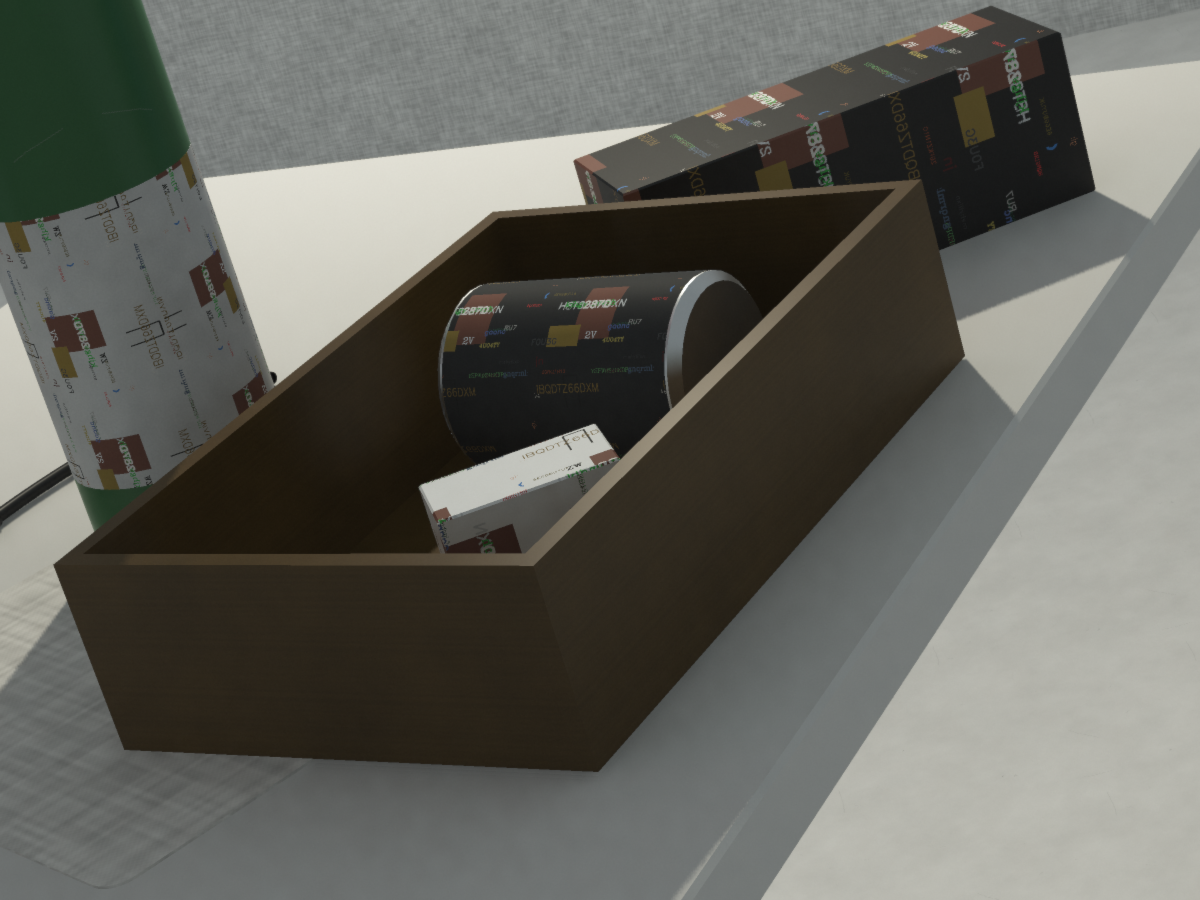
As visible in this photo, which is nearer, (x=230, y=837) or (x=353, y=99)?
(x=230, y=837)

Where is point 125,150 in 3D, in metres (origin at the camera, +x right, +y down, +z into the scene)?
(-0.179, -0.113, 1.147)

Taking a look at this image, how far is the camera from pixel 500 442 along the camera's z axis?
45.65 inches

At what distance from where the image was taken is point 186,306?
1173 mm

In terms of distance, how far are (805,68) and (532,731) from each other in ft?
12.438

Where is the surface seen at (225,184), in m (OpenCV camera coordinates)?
(-0.209, -0.148, 1.702)

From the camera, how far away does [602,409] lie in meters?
1.125

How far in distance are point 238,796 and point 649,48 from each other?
3.771 meters

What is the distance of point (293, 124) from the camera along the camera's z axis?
485.6 centimetres

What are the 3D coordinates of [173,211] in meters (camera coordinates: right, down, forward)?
(-0.163, -0.091, 1.165)

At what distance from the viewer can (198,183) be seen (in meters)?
1.183

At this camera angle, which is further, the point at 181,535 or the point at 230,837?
the point at 181,535

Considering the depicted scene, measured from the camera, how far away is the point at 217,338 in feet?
3.888

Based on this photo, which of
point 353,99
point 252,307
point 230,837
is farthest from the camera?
point 353,99

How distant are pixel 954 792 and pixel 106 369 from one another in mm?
1649

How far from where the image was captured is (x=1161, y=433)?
10.685ft

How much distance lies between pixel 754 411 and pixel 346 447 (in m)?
0.193

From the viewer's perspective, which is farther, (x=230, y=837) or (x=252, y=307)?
(x=252, y=307)

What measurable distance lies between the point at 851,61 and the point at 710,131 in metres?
0.080

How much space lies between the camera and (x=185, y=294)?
1.172 m

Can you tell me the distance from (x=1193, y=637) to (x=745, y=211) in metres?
1.736

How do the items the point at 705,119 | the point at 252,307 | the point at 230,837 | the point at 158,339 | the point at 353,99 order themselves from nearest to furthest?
the point at 230,837 < the point at 158,339 < the point at 705,119 < the point at 252,307 < the point at 353,99

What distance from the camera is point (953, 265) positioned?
1.283m
